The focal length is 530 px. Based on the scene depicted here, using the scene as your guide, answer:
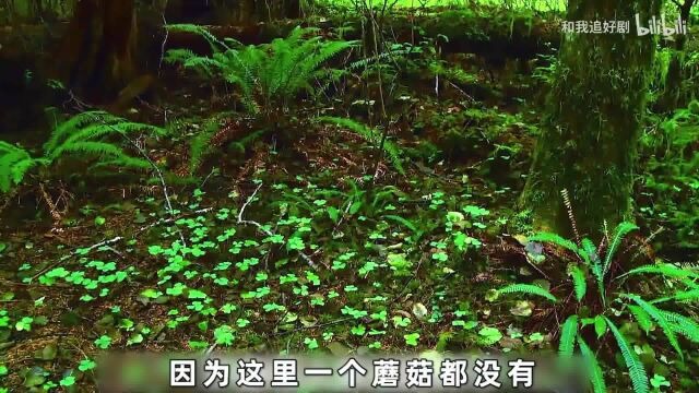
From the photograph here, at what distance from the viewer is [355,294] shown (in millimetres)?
3047

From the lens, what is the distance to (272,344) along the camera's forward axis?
275 centimetres

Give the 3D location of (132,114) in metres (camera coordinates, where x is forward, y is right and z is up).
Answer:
(4.93, -2.00, 0.76)

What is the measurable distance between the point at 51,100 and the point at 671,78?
5.45 m

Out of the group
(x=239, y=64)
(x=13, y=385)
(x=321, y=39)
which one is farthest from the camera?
(x=321, y=39)

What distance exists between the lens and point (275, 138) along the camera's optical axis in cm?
445

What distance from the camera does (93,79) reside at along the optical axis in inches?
198

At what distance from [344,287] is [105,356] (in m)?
1.29

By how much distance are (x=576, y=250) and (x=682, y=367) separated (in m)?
0.74

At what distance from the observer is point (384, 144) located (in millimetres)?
3975

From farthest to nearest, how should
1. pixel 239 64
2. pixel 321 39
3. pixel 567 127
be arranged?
pixel 321 39, pixel 239 64, pixel 567 127

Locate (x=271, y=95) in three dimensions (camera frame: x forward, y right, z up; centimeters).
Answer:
(443, -65, 84)

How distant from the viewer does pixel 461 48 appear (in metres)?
5.34

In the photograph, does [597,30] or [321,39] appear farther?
[321,39]

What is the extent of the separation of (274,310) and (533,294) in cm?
144

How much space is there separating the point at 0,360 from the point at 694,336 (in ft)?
10.7

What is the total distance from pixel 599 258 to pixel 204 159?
2963 millimetres

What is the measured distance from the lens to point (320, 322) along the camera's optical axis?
2.88m

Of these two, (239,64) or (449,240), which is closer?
(449,240)

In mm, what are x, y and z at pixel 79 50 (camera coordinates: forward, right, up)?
(4984, -2520, 1359)

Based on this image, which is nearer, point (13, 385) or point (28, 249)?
point (13, 385)

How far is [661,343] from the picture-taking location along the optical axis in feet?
8.97

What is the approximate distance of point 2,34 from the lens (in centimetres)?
516
